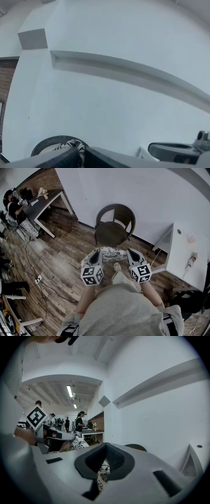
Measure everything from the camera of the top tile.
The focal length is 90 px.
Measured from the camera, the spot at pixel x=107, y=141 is 76.2cm away.
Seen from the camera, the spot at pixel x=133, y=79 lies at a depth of 94.0cm.
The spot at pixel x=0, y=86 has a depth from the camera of 81.5cm.
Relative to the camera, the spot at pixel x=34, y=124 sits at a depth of 64.4cm.
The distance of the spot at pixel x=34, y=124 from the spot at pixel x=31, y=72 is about 54.1cm.
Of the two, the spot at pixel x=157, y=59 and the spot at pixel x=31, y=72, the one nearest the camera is the spot at pixel x=31, y=72.
